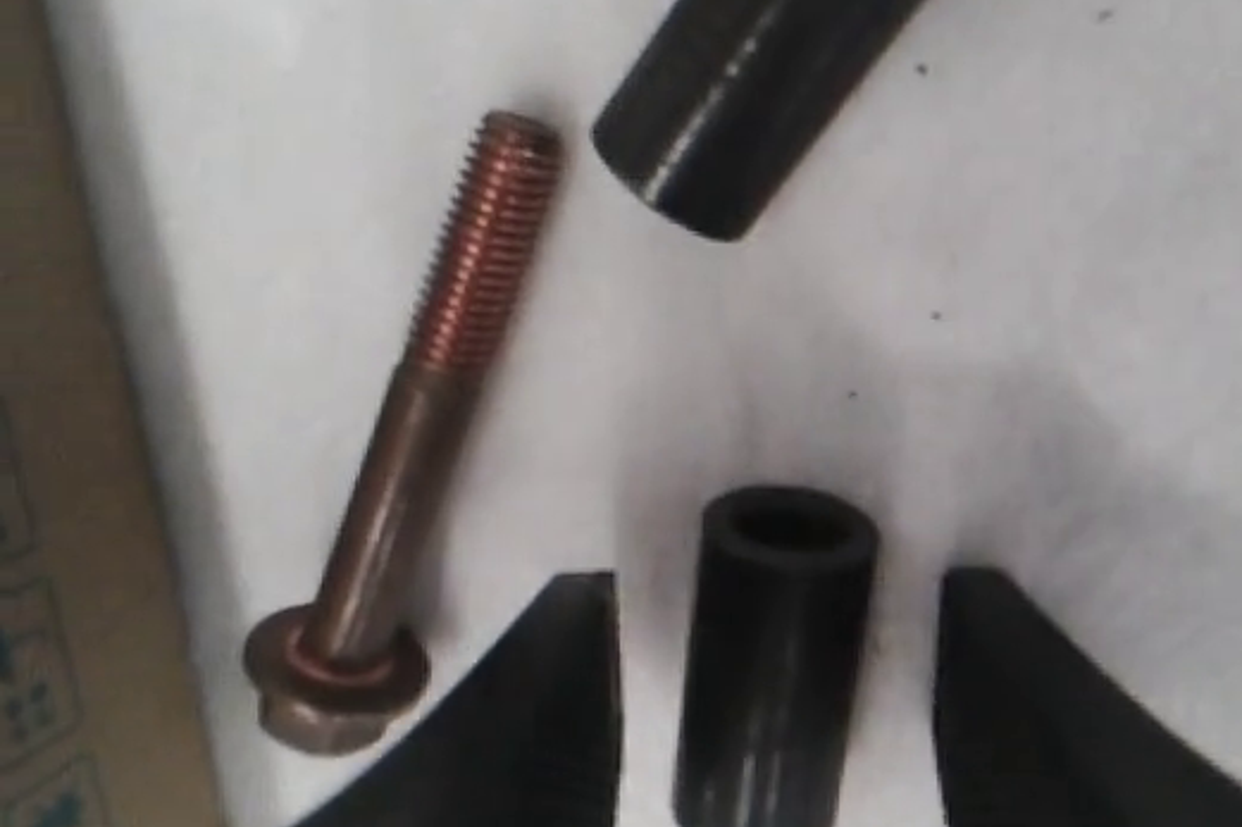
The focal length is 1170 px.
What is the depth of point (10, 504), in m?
0.126
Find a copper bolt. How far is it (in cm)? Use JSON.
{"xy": [420, 456], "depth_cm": 12.2}
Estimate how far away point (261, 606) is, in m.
0.146
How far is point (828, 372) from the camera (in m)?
0.120
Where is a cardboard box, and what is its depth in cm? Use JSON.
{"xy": [70, 539], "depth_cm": 13.3}
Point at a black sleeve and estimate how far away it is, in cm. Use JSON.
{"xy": [778, 673], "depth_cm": 11.0}
